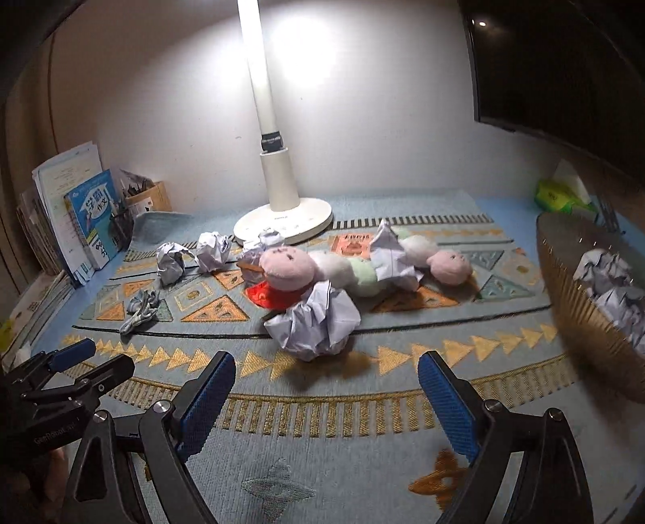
In this picture, how far from the camera is the spot at pixel <231, 485>? A rough figure will do. roughly 11 cm
the spot at pixel <162, 328> vs the spot at pixel <192, 420>, which is further away the spot at pixel <162, 328>
I need to know which is nearer the camera, the spot at pixel <496, 406> or the spot at pixel <244, 349>. the spot at pixel <496, 406>
Check whether the distance from the camera to the spot at pixel <255, 334> exceeds 9 cm. True or false? true
Give me the direct distance from the spot at pixel <244, 349> to the spot at pixel <365, 267>. A rough figure will do. roughly 12 cm
